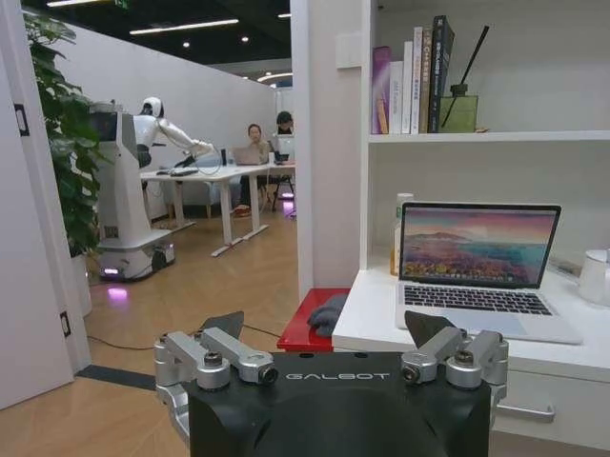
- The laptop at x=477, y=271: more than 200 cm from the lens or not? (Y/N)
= N.
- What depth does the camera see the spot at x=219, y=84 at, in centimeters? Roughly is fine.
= 571
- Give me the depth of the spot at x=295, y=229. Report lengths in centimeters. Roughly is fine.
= 426
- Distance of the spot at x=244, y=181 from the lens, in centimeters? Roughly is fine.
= 531
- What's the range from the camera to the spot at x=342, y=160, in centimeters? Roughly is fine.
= 117
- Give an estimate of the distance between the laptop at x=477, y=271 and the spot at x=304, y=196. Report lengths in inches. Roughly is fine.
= 23
